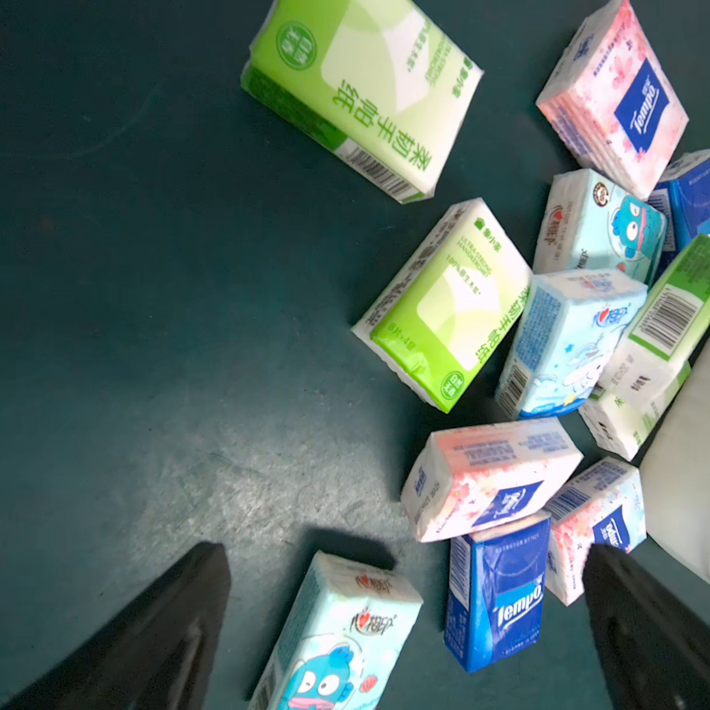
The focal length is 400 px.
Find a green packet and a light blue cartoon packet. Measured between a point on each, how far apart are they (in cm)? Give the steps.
Green packet: at (362, 92), depth ≈ 13.4 cm
Light blue cartoon packet: at (336, 634), depth ≈ 16.6 cm
Gap across the image ≈ 19.3 cm
Depth gap = 16.6 - 13.4 = 3.2 cm
Distance = √(gap across the image² + depth gap²) = √(19.3² + 3.2²) = 19.6 cm
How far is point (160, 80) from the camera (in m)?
0.130
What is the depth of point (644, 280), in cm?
21.7
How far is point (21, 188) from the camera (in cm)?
12.0
